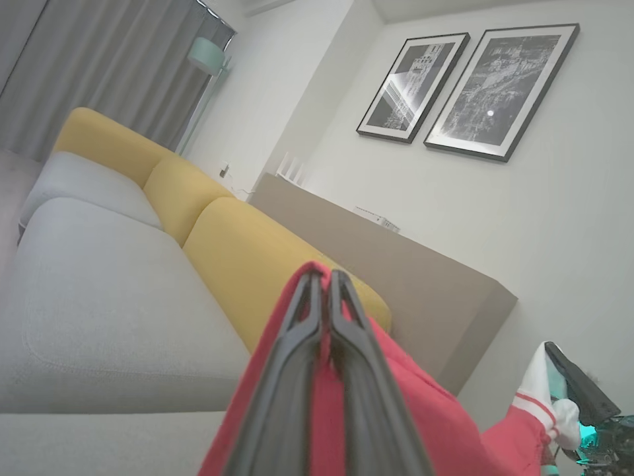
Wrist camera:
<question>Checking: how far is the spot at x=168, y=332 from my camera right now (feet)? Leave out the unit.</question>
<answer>2.6</answer>
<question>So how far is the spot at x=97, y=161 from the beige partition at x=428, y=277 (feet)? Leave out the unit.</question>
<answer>8.5</answer>
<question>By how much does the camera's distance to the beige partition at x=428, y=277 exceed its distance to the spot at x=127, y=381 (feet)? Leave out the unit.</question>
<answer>1.4</answer>
